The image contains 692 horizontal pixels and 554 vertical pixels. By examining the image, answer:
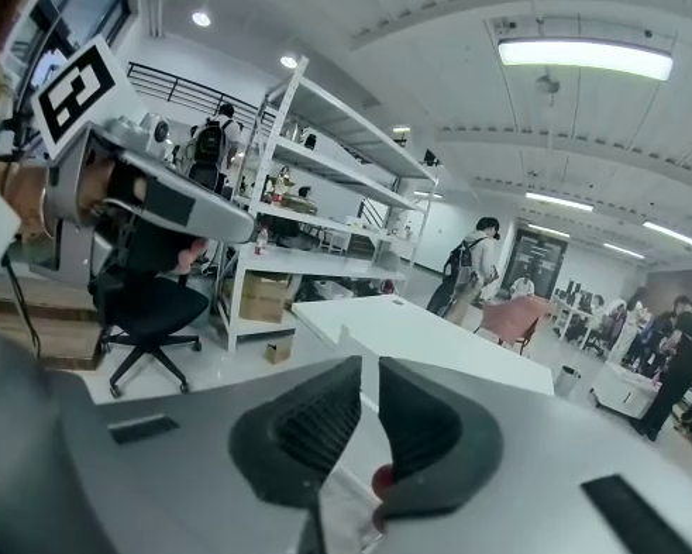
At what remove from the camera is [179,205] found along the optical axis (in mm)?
110

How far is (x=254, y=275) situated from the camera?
1.493 metres

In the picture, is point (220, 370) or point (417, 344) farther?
point (220, 370)

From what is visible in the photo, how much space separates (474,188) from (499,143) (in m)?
2.233

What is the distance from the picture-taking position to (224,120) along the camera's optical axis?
1.888 meters

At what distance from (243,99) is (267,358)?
776.5cm

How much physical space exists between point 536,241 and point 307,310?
19.557 ft

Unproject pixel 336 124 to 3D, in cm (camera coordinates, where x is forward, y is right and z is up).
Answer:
(159.3, -11.5, 133.5)

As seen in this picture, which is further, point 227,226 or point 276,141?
point 276,141

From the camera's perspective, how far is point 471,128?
2.408 metres

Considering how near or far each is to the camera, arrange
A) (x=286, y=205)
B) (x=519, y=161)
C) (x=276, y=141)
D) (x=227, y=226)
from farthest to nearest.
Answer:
(x=519, y=161)
(x=286, y=205)
(x=276, y=141)
(x=227, y=226)

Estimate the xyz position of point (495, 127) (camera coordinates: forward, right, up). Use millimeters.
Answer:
(2111, 2092, 2092)

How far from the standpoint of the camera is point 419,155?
8.913ft

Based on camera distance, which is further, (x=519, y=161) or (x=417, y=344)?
(x=519, y=161)

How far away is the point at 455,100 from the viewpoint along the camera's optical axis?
1939 mm

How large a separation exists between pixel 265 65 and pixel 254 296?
748.7 centimetres

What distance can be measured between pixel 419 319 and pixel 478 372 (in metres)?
0.360

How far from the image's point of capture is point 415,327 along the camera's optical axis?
80.5 cm

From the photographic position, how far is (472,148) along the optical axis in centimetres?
293.6

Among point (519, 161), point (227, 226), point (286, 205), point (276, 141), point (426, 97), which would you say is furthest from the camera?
point (519, 161)

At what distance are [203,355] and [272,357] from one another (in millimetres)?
479

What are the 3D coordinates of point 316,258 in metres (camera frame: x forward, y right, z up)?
(2.068, -0.292, 0.177)

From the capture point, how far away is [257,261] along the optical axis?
1.369m
